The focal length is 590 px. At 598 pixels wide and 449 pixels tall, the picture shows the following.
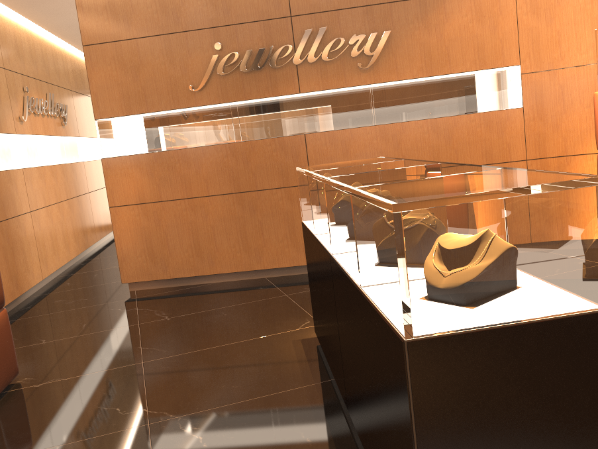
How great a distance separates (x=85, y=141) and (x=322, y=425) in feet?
27.2

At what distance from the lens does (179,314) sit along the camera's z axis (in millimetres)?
5239

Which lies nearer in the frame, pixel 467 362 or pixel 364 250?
pixel 467 362

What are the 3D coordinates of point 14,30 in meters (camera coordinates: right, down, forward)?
(-3.50, -2.39, 7.17)

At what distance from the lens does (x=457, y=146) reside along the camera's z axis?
5.81 m

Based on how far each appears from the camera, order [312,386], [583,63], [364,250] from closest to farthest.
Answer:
[364,250] → [312,386] → [583,63]

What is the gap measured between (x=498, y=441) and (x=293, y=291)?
395 centimetres

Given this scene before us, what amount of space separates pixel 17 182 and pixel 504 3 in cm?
550

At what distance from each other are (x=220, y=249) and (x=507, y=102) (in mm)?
3238

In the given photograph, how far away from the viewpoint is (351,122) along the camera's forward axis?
586cm

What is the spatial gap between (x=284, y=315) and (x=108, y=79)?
10.2ft

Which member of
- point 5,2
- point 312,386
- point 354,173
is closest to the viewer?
point 354,173

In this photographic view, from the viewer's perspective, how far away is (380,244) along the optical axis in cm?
174

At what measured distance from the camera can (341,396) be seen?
3.23 metres

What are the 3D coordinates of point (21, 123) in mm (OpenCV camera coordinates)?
(-3323, -1210, 7010)

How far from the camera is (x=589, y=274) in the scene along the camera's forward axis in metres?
1.63

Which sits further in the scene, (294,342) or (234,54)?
(234,54)

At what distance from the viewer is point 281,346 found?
412cm

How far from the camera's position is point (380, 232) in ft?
5.63

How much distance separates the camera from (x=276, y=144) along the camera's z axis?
5.94 meters

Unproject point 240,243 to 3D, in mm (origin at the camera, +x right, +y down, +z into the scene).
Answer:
(-615, 197, 6134)

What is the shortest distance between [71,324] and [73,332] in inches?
11.1

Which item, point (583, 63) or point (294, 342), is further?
point (583, 63)
